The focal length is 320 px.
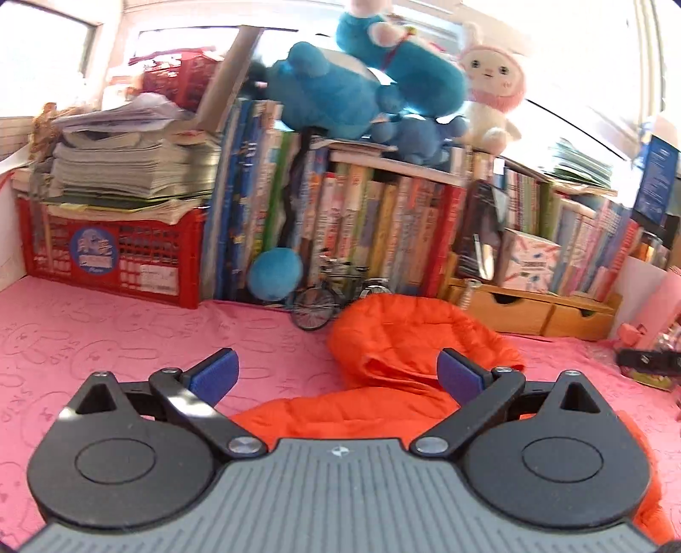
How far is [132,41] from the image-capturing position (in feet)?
1.443

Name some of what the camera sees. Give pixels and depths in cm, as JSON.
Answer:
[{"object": "orange puffer jacket", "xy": [404, 340], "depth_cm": 37.2}, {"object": "pink rabbit-print cloth", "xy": [107, 340], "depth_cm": 29.5}, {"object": "red crate", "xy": [115, 260], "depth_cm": 38.0}, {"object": "blue ball", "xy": [275, 272], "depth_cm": 40.6}, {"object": "toy bicycle", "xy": [328, 298], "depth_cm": 43.1}]

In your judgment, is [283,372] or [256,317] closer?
[283,372]

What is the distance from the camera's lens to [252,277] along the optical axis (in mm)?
406

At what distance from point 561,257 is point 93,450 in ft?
2.207

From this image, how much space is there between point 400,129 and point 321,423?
1.304 feet

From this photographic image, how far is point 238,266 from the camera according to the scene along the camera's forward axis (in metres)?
0.424

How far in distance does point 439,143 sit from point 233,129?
29.7 cm

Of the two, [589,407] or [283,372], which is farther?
[283,372]

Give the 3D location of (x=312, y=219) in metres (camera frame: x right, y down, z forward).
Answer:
(-0.038, -0.081, 0.447)

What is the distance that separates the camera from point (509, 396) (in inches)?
2.96

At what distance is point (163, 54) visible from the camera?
0.306 metres

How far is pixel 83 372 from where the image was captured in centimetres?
23.8

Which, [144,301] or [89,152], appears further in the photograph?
[144,301]

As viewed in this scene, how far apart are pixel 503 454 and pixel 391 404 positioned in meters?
0.217

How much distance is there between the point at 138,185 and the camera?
302mm

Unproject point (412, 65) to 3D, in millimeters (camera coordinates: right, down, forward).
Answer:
(103, -299, 370)

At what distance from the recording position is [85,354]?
10.32 inches
